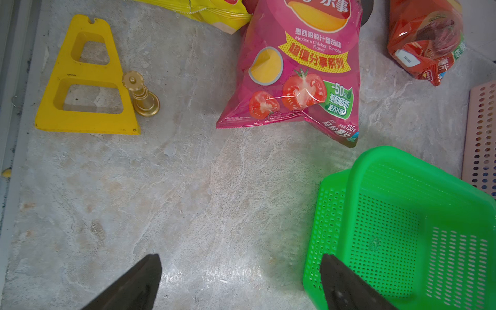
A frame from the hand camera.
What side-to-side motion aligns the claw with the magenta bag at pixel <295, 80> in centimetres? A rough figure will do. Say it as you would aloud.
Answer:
Six centimetres right
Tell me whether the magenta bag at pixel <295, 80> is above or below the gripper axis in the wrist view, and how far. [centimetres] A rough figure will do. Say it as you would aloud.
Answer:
Eight centimetres up
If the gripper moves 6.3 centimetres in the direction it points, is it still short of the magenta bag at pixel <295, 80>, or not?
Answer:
Yes
